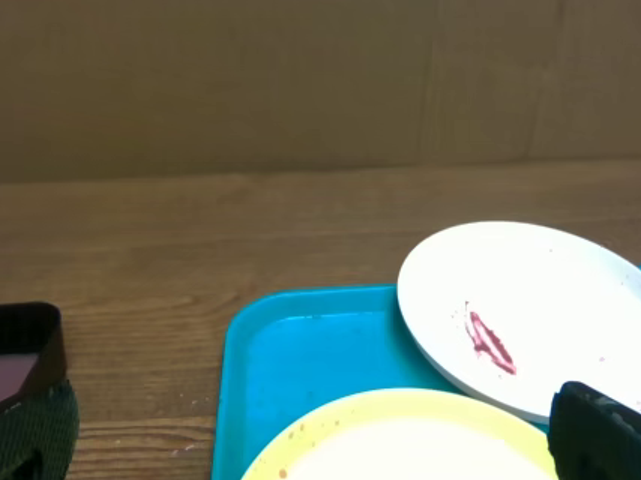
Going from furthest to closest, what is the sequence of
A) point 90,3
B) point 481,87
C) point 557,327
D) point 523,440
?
point 481,87, point 90,3, point 557,327, point 523,440

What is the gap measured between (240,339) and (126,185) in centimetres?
33.5

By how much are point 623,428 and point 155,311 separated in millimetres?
355

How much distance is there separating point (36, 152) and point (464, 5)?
1.733ft

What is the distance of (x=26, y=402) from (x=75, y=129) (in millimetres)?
576

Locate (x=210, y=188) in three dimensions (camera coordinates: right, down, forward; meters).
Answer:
(-0.129, -0.061, 0.572)

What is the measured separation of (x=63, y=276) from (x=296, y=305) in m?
0.215

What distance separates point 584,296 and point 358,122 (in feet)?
1.070

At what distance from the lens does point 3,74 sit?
0.537 m

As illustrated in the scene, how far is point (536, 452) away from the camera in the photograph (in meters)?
0.254

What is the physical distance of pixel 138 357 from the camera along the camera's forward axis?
339 mm

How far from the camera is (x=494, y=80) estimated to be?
565mm

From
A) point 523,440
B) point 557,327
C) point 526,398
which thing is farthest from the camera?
point 557,327

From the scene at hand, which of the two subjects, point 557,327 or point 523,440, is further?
point 557,327

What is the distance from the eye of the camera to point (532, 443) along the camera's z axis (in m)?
0.256

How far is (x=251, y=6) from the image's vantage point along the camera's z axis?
0.508 meters

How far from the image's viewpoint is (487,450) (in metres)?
0.263

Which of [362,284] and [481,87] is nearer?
[362,284]

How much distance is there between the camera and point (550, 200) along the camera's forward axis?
1.751 feet

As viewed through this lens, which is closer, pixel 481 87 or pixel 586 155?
pixel 481 87

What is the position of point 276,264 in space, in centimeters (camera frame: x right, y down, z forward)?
(-3.9, 2.2, 43.4)

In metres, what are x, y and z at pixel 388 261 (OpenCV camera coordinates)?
(0.060, 0.019, 0.436)

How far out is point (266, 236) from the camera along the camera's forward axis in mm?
478
